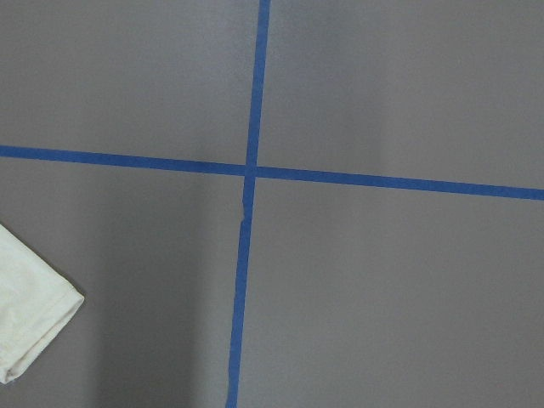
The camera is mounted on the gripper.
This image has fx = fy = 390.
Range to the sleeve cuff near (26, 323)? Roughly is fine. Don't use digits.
Three hundred thirty-eight millimetres.

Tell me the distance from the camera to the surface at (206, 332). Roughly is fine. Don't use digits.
Three hundred forty-five millimetres.

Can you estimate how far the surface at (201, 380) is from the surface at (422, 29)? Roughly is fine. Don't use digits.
Three hundred seventy-seven millimetres.

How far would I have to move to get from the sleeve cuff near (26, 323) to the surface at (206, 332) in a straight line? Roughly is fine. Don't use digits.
One hundred fifty-five millimetres.

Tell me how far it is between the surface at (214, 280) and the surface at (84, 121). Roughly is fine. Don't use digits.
One hundred eighty-two millimetres.

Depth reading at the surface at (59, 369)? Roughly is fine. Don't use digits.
Three hundred thirty-eight millimetres.

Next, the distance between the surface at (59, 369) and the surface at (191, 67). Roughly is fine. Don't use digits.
Two hundred ninety millimetres.

